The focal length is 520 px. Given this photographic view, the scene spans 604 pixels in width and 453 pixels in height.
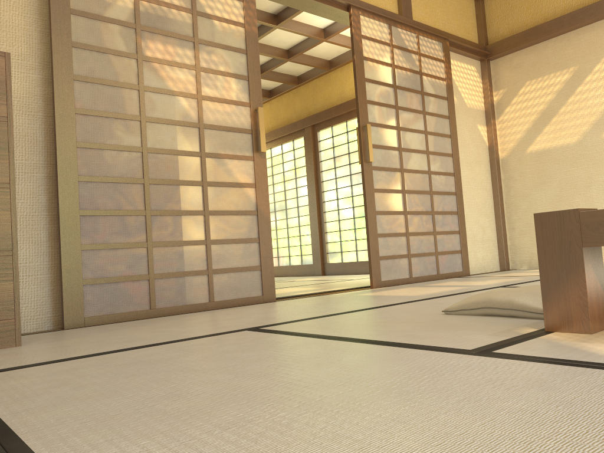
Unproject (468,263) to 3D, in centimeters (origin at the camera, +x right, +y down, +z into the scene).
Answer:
(155, 35, 488)

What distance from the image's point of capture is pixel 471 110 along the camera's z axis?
5366 mm

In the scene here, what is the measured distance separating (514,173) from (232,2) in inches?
134

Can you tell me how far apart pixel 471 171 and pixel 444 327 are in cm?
381

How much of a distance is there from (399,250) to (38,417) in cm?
356

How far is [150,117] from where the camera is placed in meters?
3.02

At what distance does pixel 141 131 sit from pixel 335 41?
4126mm

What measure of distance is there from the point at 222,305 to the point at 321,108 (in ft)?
16.5

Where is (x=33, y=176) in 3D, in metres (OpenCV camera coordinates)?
(-1.38, -0.26, 2.69)

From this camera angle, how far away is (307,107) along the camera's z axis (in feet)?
25.9

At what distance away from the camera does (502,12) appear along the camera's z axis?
5432 mm

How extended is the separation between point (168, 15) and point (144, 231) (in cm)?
132

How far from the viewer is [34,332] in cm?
256

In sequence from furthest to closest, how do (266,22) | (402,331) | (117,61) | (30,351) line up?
(266,22) → (117,61) → (30,351) → (402,331)

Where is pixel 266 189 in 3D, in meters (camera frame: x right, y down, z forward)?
(-0.24, -0.25, 3.49)

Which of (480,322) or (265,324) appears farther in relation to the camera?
(265,324)

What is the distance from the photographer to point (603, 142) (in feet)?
15.5

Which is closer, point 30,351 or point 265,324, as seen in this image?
point 30,351

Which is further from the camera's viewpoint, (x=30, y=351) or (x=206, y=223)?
(x=206, y=223)

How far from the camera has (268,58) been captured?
7169mm

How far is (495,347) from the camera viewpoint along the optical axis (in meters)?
1.36

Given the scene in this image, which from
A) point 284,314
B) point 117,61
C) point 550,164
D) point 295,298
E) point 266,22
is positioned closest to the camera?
point 284,314

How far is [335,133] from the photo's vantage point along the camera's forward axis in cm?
745
